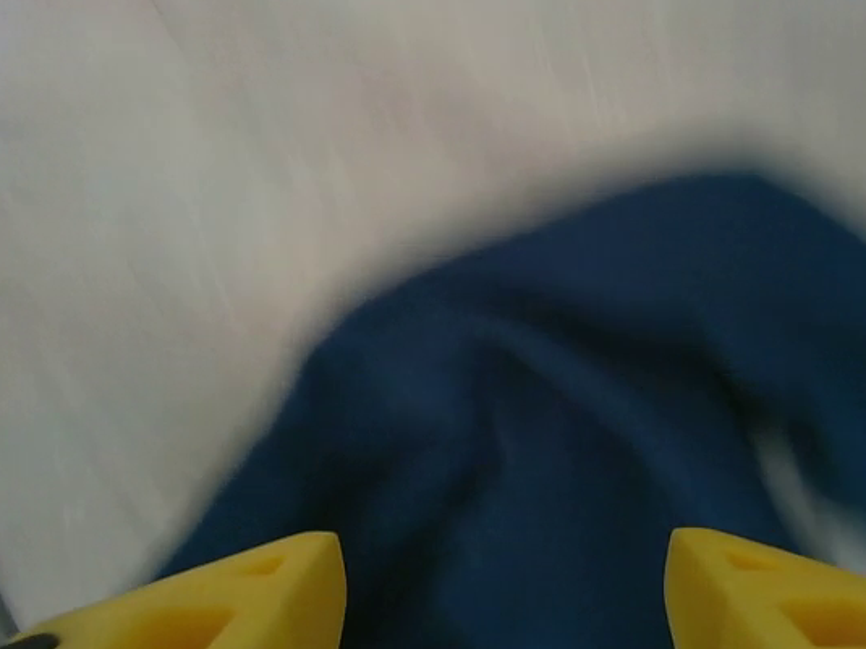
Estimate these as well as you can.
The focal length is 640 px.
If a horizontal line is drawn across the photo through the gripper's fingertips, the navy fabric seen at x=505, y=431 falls above it.
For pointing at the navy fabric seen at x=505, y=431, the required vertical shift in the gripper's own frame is down.
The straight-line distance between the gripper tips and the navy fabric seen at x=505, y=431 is 9.9 centimetres.
